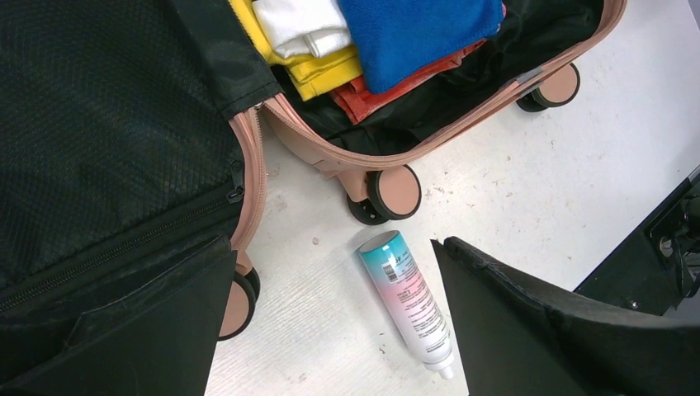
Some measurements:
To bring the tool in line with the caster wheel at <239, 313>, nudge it left.
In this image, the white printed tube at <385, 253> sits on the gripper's right.
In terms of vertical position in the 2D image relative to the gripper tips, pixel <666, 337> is further down.
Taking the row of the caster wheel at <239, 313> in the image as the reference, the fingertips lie above it.
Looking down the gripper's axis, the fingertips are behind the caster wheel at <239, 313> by 2.2cm.
